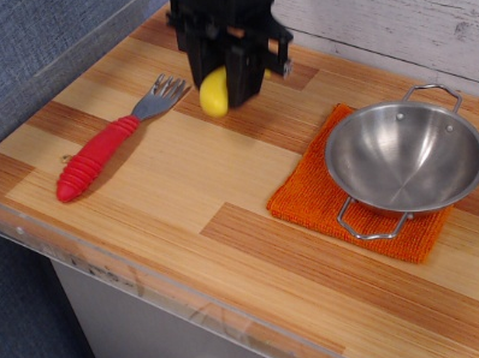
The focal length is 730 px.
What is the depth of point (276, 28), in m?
0.465
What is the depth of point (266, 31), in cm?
46.1
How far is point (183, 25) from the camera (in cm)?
48.9
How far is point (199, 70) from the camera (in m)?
0.506
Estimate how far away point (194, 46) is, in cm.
49.3
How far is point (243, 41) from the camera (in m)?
0.476
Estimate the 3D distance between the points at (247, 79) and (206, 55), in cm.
4.2
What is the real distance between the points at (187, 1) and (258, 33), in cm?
5.8
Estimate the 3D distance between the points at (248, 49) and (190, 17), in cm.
5.4
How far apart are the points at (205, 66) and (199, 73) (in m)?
0.007
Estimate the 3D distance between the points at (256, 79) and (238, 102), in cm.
2.3
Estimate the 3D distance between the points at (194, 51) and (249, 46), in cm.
4.6
